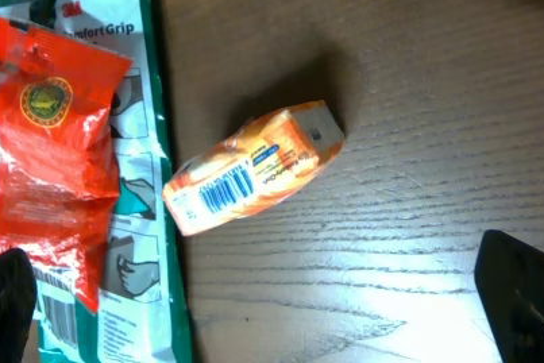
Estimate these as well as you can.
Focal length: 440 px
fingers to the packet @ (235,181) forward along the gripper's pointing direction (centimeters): 7.9
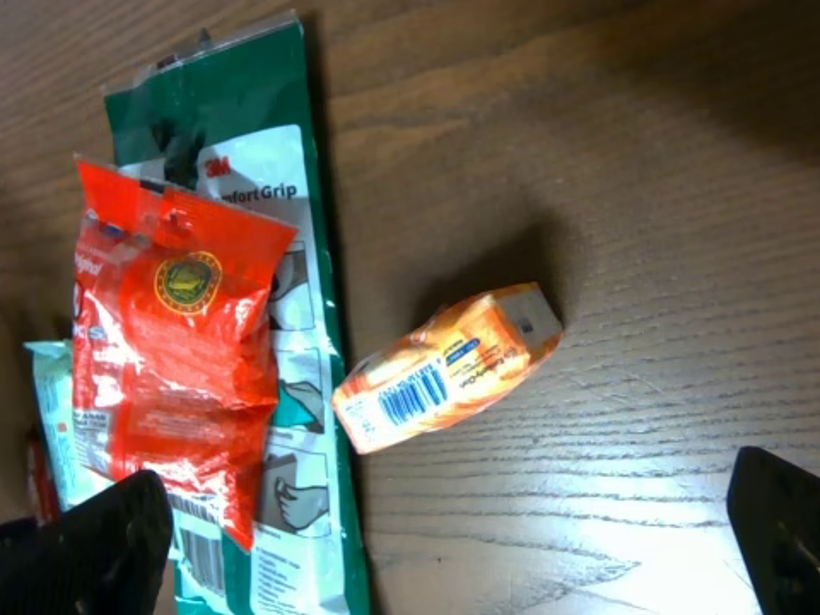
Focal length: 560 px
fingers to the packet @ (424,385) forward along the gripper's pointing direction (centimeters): 8.0
